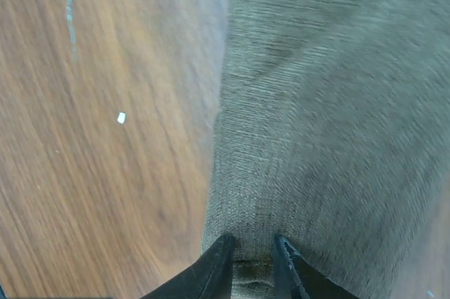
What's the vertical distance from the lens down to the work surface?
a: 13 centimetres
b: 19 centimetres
a
